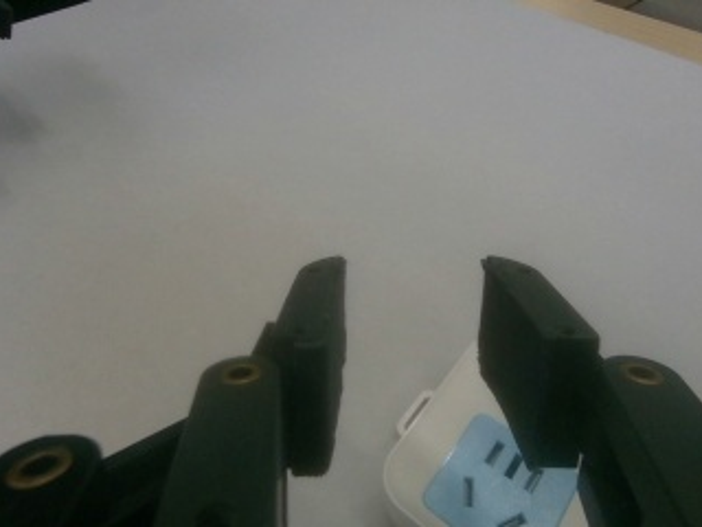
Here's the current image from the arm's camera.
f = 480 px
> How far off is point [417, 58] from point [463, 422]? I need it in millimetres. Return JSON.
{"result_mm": 292}
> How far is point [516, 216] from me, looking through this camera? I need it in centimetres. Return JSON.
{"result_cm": 24.3}
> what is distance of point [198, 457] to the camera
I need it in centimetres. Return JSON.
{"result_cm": 5.4}
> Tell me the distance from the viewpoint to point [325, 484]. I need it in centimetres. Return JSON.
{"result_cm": 16.8}
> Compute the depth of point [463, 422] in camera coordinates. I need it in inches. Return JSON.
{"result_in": 5.8}
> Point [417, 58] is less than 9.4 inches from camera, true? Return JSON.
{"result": false}
